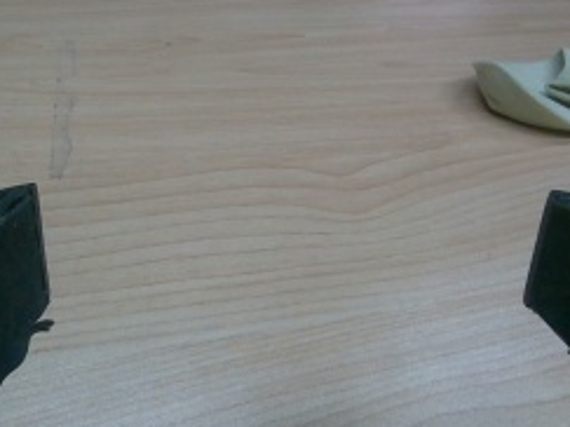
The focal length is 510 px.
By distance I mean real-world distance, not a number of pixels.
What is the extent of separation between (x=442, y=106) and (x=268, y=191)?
0.423ft

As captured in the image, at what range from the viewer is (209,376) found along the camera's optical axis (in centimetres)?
14.4

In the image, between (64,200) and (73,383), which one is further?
(64,200)

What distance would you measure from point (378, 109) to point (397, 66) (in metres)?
0.063

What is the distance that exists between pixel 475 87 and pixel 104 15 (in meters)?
0.262

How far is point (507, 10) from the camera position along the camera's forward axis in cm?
43.1

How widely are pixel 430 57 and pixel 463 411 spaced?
0.254 meters

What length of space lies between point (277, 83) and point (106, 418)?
211mm

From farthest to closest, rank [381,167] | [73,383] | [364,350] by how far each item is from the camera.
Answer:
[381,167], [364,350], [73,383]

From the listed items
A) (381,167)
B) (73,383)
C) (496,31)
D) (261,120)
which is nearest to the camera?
(73,383)

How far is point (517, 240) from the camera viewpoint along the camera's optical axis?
0.203m

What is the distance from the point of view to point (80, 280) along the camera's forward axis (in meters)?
0.165

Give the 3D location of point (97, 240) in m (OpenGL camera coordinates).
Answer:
(-0.068, -0.010, -0.180)

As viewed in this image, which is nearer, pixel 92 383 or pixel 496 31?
pixel 92 383

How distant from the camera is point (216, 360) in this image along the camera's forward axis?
0.485 feet

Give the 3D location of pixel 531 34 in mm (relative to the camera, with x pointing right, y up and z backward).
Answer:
(183, 134, -390)

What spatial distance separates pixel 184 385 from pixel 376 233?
0.094 meters

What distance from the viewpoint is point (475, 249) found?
0.645ft

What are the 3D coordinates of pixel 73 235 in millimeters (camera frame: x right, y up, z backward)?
(-77, -8, -180)

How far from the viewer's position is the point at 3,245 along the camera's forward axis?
0.235ft

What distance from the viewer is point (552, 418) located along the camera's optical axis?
147 millimetres

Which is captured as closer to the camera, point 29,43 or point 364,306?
point 364,306

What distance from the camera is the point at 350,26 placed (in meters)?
0.374
